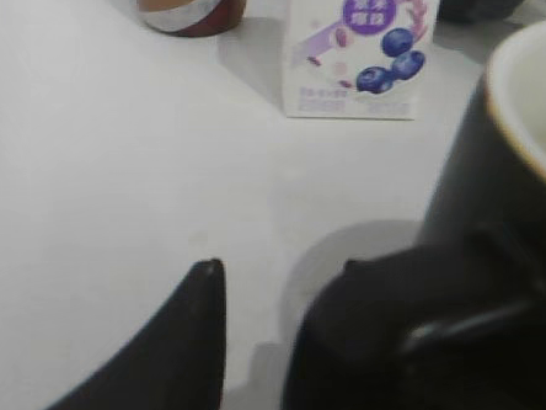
Measured from the camera, the narrower dark mug near (501, 340) is 7.9cm away.
To reach the narrower dark mug near (501, 340), the hand has to go right.
